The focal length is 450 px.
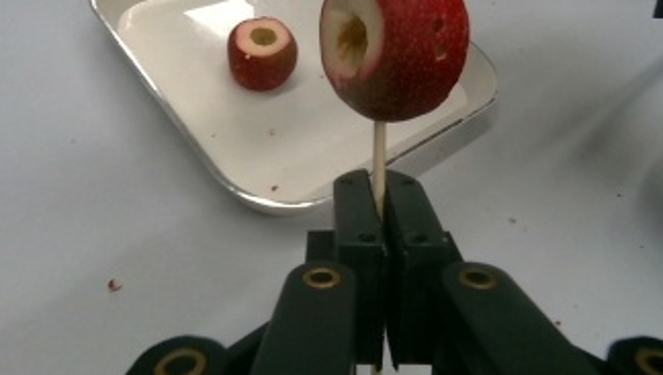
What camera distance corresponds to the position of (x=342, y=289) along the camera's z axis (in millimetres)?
68

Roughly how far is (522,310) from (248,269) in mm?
106

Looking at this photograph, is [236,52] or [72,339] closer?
[72,339]

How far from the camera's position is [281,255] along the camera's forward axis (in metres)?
0.158

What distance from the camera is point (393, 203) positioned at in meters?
0.087

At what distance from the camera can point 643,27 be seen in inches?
12.51

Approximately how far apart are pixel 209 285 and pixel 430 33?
10.9cm

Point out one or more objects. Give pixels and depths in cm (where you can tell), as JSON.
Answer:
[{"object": "cored fruit", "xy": [395, 39], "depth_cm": 7.3}, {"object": "tray", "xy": [170, 91]}]

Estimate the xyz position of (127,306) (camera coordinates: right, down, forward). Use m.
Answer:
(-0.063, 0.037, 0.137)

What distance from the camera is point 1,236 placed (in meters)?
0.140

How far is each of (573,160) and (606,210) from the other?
0.029 meters

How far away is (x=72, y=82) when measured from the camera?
7.04 inches

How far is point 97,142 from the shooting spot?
0.166 m

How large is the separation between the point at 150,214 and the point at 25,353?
0.176 ft

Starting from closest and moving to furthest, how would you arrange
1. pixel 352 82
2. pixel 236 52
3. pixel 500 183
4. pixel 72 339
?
pixel 352 82 → pixel 72 339 → pixel 236 52 → pixel 500 183

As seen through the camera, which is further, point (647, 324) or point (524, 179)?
point (524, 179)

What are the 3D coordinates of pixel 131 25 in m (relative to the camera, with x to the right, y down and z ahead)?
(-0.092, -0.074, 0.202)

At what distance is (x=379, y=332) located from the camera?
0.080 meters
